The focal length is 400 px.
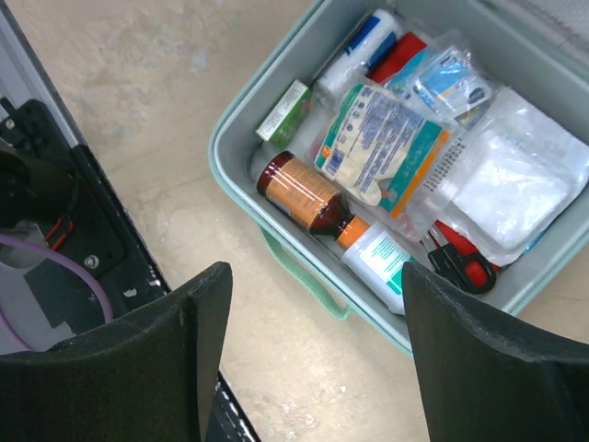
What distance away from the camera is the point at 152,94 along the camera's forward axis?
16.55 inches

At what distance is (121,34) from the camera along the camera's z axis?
1.413ft

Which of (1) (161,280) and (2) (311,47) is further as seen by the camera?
(1) (161,280)

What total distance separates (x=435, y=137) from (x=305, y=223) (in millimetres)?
124

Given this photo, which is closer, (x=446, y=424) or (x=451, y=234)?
(x=446, y=424)

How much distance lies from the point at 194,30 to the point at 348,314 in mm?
320

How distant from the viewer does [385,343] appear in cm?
36.0

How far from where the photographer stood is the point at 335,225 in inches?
13.41

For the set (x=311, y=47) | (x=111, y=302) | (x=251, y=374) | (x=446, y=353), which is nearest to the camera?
(x=446, y=353)

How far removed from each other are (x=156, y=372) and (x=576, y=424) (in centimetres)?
7.4

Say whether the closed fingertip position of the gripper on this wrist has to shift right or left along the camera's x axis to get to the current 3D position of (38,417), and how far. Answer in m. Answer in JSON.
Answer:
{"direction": "left", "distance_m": 0.042}

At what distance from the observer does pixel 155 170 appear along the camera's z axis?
1.369 feet

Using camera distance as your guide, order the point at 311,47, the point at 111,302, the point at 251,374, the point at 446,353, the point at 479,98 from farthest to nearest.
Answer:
the point at 111,302, the point at 251,374, the point at 311,47, the point at 479,98, the point at 446,353

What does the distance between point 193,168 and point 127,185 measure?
0.075 meters

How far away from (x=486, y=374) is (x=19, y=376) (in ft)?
0.240

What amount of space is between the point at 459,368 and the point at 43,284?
459 millimetres

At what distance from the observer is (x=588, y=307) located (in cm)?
32.1

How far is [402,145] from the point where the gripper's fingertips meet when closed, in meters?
0.198

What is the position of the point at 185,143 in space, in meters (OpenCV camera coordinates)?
(-0.109, -0.078, 0.410)

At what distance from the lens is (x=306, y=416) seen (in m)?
0.374

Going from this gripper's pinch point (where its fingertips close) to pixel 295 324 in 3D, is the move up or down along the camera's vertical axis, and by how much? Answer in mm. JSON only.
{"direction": "down", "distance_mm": 81}

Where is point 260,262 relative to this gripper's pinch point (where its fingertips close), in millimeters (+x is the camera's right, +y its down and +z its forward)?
(-40, 23, 240)

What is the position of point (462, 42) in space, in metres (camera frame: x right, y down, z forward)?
(0.129, -0.137, 0.300)

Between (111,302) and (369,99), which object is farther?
(111,302)

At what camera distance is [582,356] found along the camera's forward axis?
0.059 m

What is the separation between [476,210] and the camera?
29.9 cm

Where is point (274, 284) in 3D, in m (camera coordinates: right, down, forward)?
(-0.018, 0.061, 0.385)
